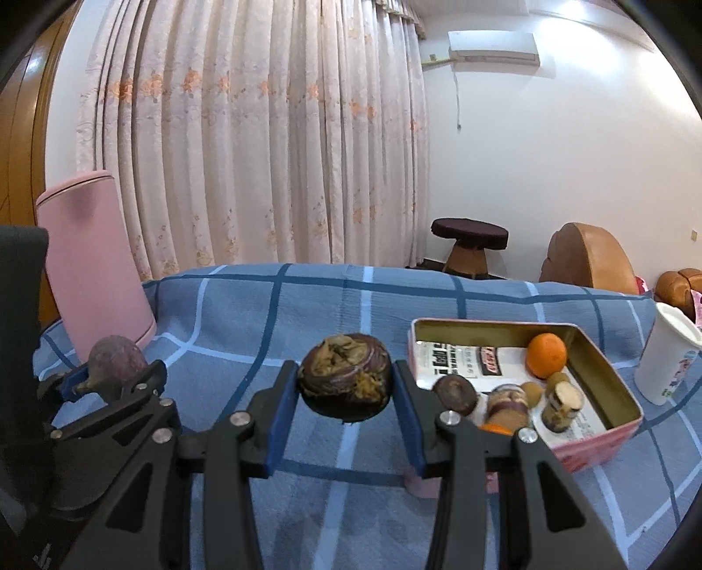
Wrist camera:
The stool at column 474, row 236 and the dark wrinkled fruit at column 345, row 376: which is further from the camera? I think the stool.
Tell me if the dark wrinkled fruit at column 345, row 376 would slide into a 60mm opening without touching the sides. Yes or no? Yes
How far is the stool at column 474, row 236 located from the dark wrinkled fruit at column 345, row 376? Best guess: 75.6in.
